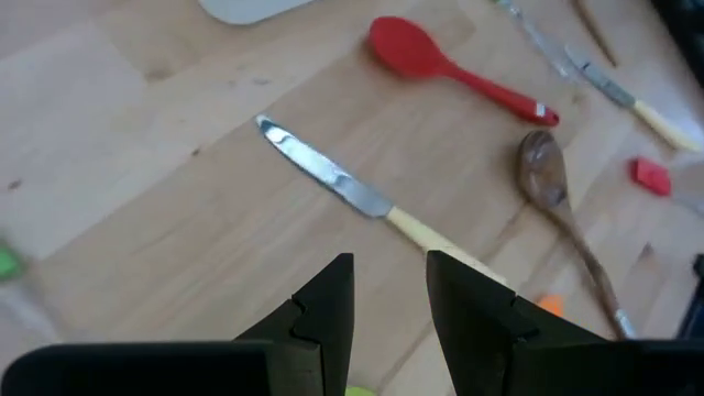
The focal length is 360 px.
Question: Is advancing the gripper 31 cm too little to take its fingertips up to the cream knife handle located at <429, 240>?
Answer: no

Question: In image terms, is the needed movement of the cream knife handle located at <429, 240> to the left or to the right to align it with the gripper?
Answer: left

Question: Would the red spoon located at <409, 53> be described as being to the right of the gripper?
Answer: yes

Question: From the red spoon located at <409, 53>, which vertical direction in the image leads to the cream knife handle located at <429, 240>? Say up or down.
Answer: down

